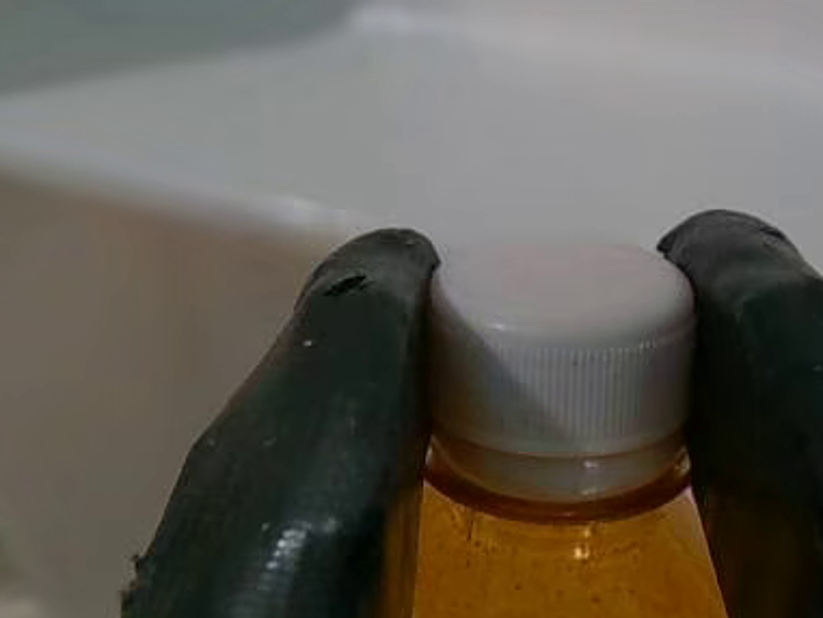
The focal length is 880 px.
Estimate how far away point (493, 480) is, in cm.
8.1
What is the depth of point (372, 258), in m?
0.084
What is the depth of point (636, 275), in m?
0.085
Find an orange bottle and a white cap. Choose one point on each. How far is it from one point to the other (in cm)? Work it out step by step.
Orange bottle: pixel (584, 316), depth ≈ 8.0 cm
White cap: pixel (560, 351), depth ≈ 7.9 cm
Offset in the image plane ≈ 0.4 cm
Depth offset = 8.0 − 7.9 = 0.1 cm
Distance = √(offset in the image plane² + depth offset²) = √(0.4² + 0.1²) = 0.4 cm
